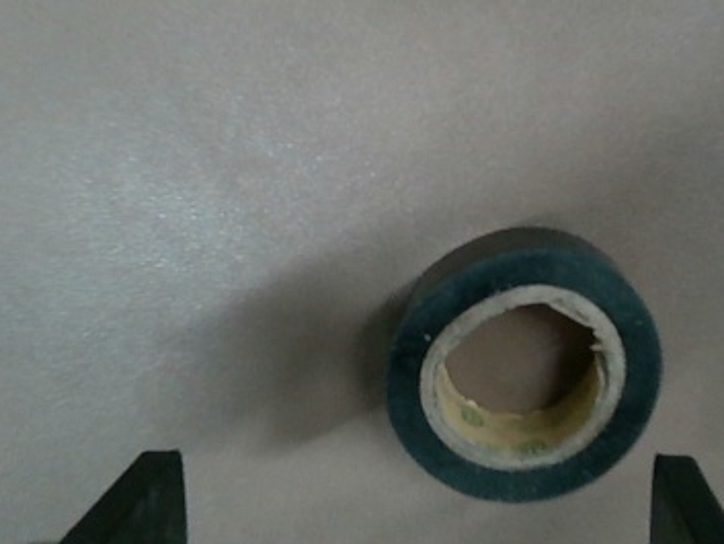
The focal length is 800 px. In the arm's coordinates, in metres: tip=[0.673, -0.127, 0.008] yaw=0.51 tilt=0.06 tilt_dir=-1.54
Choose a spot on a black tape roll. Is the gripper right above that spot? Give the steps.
Black tape roll: pixel (491, 454)
Where the gripper would land: (422, 480)
Offset right in the image ≈ 0.016 m
Offset up in the image ≈ 0.014 m
Image right, in the arm's axes = (cos(yaw), sin(yaw)) = (cos(0.51), sin(0.51)) = (0.873, 0.488)
Image up, in the arm's axes = (-sin(yaw), cos(yaw)) = (-0.488, 0.873)
Move = offset right × image right + offset up × image up = 0.016 × (0.873, 0.488) + 0.014 × (-0.488, 0.873) = (0.007, 0.020) m
Goal = tip + move = (0.673, -0.127) + (0.007, 0.020) = (0.680, -0.107) m
Length of the move = √(0.007² + 0.020²) = 0.021 m
Lined up (within 0.02 m)? 0.021 ≥ 0.02, so no
